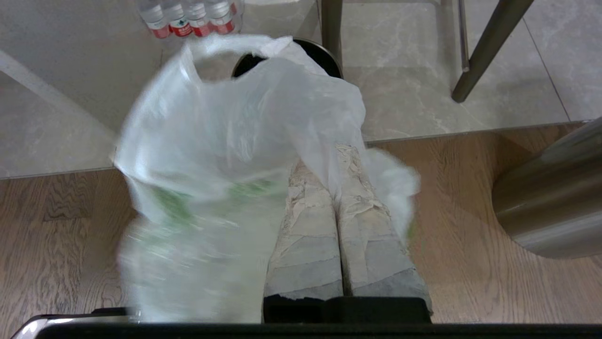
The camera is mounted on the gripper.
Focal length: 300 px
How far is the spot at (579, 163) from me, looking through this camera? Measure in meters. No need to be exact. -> I'd estimate 0.52 m.
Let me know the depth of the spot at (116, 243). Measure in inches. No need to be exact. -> 29 in from the camera.
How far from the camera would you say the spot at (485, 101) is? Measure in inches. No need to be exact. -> Its depth is about 32 in.
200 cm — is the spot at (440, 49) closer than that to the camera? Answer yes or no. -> yes
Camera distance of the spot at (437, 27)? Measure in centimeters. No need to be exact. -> Approximately 92 cm.
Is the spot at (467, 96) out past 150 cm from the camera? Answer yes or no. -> no
